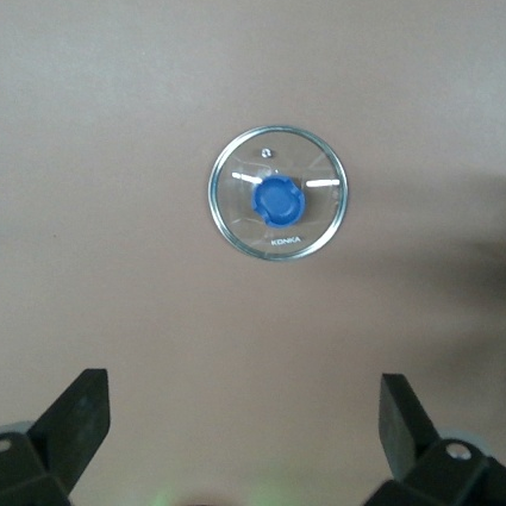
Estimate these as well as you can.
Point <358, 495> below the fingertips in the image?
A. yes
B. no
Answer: A
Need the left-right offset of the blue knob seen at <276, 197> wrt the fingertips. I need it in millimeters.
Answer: 13 millimeters to the right
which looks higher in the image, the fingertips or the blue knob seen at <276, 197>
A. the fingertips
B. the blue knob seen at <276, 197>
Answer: B
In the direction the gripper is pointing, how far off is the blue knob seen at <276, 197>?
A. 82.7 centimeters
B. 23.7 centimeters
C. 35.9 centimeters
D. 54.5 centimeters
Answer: C
